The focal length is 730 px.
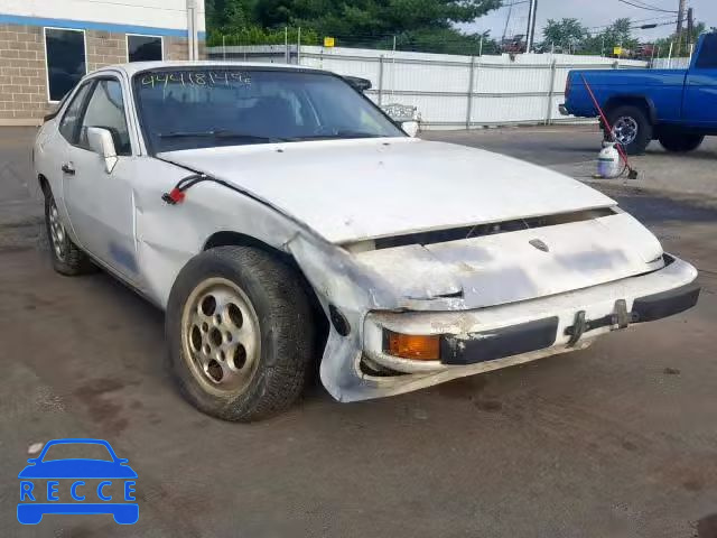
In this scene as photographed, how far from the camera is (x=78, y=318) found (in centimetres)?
443

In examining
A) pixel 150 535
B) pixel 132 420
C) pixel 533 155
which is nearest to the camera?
pixel 150 535

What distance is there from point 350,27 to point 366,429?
26.5 meters

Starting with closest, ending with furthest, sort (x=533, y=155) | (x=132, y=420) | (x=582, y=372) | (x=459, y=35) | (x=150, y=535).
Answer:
1. (x=150, y=535)
2. (x=132, y=420)
3. (x=582, y=372)
4. (x=533, y=155)
5. (x=459, y=35)

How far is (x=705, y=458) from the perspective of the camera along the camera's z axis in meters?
2.92

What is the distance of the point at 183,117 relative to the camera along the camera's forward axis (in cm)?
387

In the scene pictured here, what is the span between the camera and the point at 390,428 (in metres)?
3.11

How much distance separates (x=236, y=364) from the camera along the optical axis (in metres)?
3.04

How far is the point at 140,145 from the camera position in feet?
12.1

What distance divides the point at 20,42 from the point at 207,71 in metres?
15.5

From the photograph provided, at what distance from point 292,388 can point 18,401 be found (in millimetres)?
1336

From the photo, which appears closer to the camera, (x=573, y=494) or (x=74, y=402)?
(x=573, y=494)

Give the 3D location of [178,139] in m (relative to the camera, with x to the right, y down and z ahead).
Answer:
(-0.93, -0.67, 3.75)

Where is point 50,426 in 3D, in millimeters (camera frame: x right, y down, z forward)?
(-1291, 661, 3051)

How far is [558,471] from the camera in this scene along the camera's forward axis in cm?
280

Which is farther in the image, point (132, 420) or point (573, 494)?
point (132, 420)

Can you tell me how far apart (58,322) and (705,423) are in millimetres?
3544

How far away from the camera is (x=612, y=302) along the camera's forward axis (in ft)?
9.42

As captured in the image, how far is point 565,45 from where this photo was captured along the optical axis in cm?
5331

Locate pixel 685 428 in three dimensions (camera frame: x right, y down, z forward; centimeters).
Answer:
(142, 69, 316)

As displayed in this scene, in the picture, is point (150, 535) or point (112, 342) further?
point (112, 342)

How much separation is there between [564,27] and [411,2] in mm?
38808

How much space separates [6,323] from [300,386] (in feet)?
7.69
